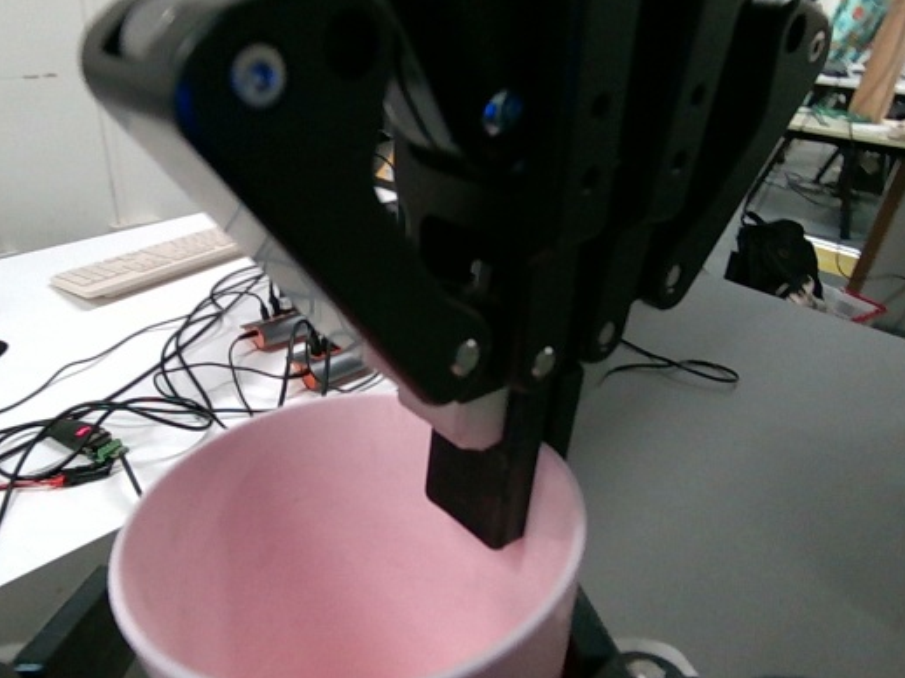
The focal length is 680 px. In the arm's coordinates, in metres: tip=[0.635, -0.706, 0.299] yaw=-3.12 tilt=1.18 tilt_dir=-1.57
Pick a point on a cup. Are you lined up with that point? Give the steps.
Cup: pixel (338, 598)
Spot straight below the gripper: (333, 660)
Error right in the picture ≈ 0.000 m
Error up in the picture ≈ 0.009 m
Picture right, in the arm's axes = (cos(yaw), sin(yaw)) = (cos(-3.12), sin(-3.12)) = (-1.000, -0.022)
Picture up, in the arm's axes = (-sin(yaw), cos(yaw)) = (0.022, -1.000)
Move = error right * picture right + error up * picture up = 0.000 * (-1.000, -0.022) + 0.009 * (0.022, -1.000) = (0.000, -0.009) m
Target = tip + move = (0.635, -0.706) + (0.000, -0.009) = (0.635, -0.715) m
Distance to move = sqrt(0.000^2 + (-0.009)^2) = 0.009 m
Lined up (within 0.02 m)? 0.009 < 0.02, so yes
